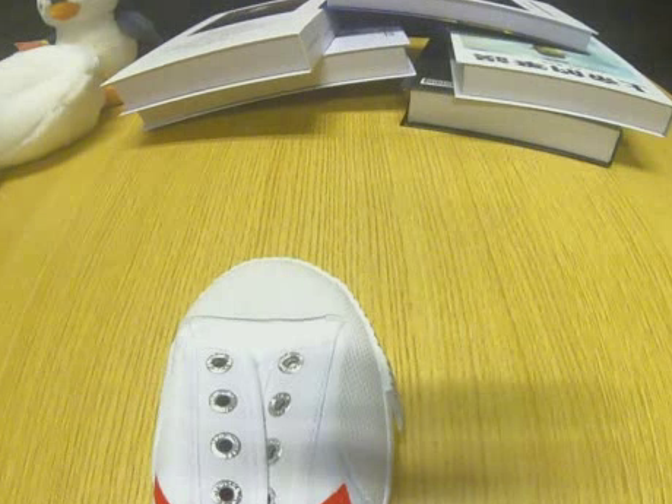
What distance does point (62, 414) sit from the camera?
19.5 cm

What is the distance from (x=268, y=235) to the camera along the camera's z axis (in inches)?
10.69

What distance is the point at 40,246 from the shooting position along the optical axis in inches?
11.74

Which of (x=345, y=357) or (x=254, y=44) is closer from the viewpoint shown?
(x=345, y=357)

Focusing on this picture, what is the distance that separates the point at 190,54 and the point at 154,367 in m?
0.25

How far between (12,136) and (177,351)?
336 mm

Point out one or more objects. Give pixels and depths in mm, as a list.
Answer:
- white shoe (270, 446): 132 mm
- toy penguin (41, 75): 350 mm
- wooden table (611, 389): 182 mm

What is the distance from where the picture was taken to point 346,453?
5.17 inches

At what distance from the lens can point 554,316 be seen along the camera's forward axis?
21.4cm

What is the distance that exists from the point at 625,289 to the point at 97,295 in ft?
0.96

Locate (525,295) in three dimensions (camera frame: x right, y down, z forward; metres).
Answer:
(0.093, 0.021, 0.224)

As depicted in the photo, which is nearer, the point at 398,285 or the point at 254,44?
the point at 398,285

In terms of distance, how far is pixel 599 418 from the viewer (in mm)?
173

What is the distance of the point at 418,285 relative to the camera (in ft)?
0.77

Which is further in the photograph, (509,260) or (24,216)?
(24,216)

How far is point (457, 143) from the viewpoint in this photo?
1.077ft

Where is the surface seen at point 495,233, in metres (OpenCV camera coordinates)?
(0.088, -0.016, 0.258)

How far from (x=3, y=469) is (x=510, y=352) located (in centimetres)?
25.6
